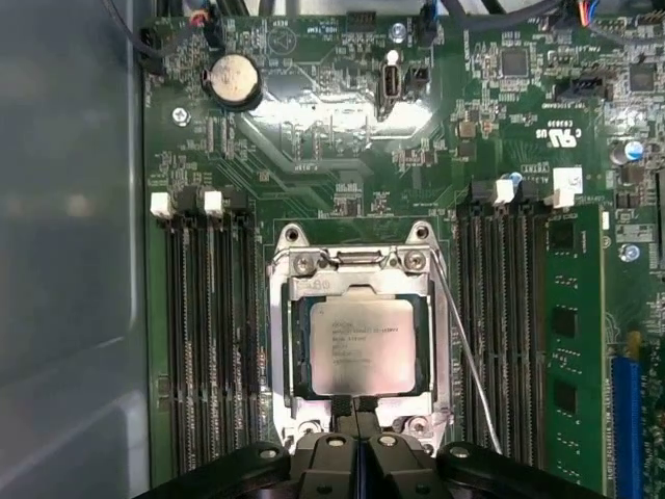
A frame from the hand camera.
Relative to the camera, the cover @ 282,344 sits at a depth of 6.8 inches.
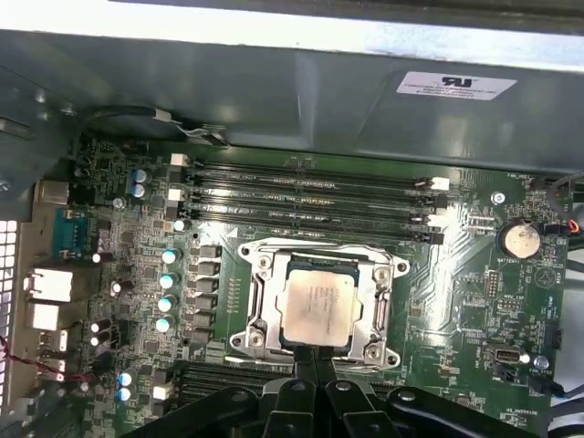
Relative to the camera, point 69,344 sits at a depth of 8.4 inches.
